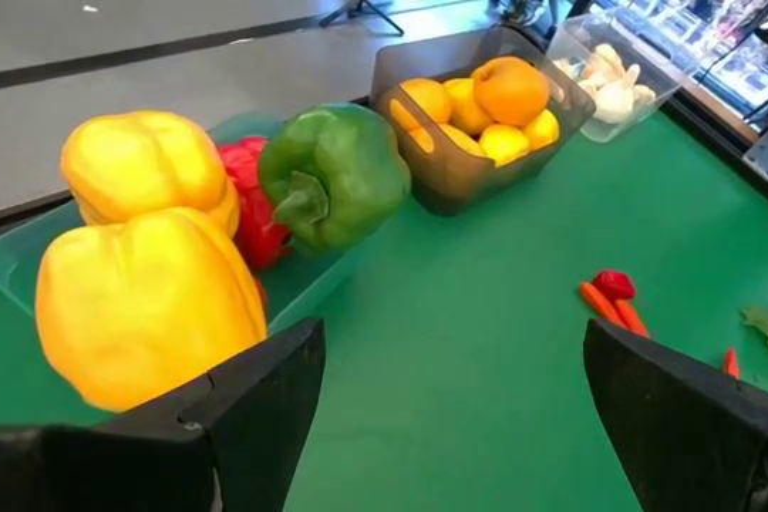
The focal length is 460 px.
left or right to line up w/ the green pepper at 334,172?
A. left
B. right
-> A.
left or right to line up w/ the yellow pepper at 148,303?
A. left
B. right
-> A.
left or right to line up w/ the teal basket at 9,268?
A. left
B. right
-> A.
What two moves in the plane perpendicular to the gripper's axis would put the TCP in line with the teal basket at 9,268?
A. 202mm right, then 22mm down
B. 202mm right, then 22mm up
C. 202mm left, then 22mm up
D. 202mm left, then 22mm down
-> D.
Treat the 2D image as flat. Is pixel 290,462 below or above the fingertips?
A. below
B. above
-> A.
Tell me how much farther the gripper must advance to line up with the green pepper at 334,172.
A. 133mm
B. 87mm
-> A.
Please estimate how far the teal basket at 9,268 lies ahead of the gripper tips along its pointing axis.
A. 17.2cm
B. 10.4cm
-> B.
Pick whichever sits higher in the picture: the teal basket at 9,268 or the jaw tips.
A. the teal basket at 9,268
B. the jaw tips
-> A.
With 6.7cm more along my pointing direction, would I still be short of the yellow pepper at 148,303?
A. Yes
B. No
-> B.
